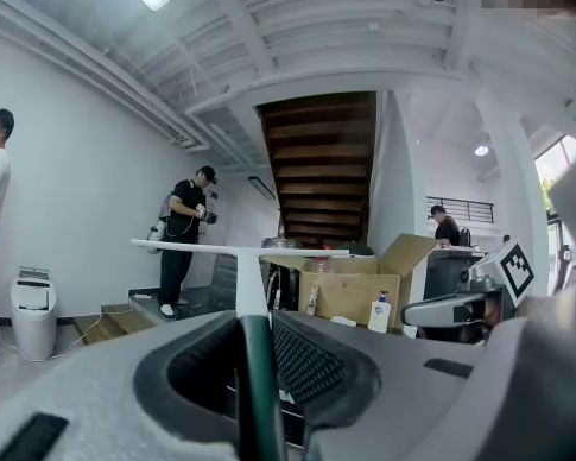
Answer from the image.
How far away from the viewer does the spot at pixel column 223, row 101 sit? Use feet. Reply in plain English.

In this image, the depth of the spot at pixel column 223, row 101 is roughly 5.1 feet.

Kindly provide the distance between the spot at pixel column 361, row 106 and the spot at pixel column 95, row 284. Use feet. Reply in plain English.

The spot at pixel column 361, row 106 and the spot at pixel column 95, row 284 are 11.3 feet apart.

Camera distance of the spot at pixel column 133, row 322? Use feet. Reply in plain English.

The spot at pixel column 133, row 322 lies at roughly 4.2 feet from the camera.

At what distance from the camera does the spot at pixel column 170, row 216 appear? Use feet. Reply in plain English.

The camera is separated from the spot at pixel column 170, row 216 by 5.4 feet.

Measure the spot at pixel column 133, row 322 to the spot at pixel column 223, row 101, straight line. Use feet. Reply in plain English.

The distance from the spot at pixel column 133, row 322 to the spot at pixel column 223, row 101 is 8.4 feet.

